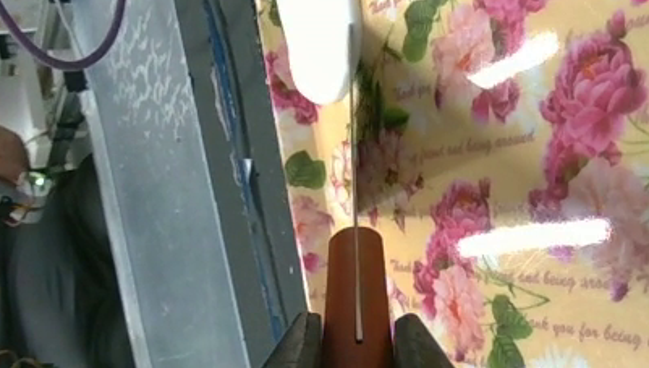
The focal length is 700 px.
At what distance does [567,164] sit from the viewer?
19.7 centimetres

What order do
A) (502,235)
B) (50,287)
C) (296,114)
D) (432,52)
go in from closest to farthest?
(502,235), (432,52), (296,114), (50,287)

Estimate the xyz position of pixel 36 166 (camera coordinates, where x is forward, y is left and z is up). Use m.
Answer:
(1.146, 0.457, 0.026)

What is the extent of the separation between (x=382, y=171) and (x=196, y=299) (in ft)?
1.08

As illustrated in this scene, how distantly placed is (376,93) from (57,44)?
2.452ft

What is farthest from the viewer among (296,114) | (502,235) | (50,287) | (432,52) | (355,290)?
(50,287)

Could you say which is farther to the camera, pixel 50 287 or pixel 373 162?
pixel 50 287

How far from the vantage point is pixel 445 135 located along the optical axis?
0.805 ft

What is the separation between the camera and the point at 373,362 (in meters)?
0.13

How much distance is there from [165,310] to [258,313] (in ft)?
0.83

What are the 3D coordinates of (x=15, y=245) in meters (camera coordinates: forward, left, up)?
(1.190, 0.514, -0.105)

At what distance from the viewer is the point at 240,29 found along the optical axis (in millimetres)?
414

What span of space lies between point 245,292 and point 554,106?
30.4 cm

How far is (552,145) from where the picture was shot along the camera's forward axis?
0.659 ft

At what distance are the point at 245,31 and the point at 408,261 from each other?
7.48 inches

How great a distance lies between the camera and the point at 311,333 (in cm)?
12.8

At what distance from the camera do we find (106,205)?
0.87 meters

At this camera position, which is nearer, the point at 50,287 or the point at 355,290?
the point at 355,290

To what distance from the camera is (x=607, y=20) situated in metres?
0.18

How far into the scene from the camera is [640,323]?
18.1cm

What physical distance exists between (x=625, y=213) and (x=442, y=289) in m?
0.09

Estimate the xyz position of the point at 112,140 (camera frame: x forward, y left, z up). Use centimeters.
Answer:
(77.5, 22.7, 4.6)

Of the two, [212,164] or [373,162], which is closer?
[373,162]
